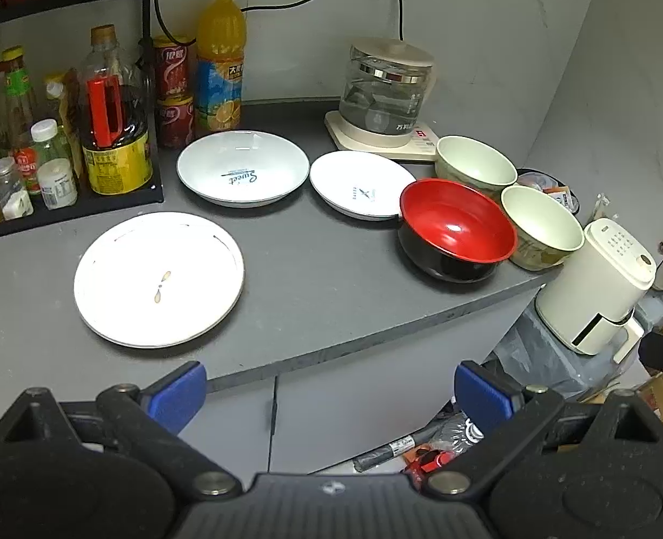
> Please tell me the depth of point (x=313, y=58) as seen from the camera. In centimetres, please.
Maybe 70.9 cm.
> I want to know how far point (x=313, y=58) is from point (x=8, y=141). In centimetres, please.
About 56.3 cm apart.
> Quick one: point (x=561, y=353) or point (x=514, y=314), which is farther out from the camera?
That's point (x=561, y=353).
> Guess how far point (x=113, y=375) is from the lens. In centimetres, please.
It's about 36.5 cm away.
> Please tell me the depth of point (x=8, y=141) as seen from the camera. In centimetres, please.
It's 42.4 cm away.
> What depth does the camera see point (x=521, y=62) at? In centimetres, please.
90.5 cm or so.
